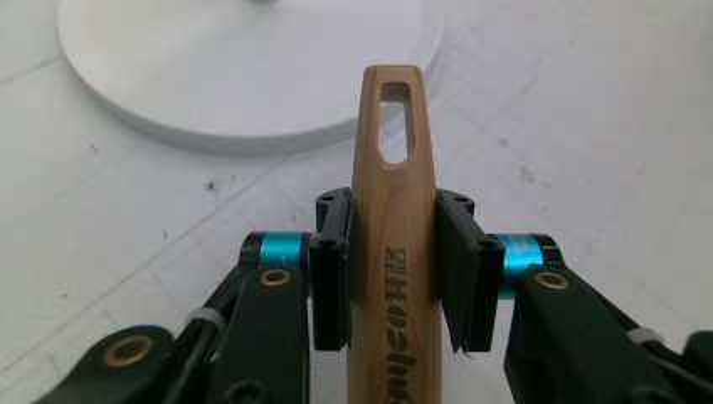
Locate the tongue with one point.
I'd need a view that shows the tongue, and this one doesn't.
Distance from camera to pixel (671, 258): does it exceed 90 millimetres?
yes
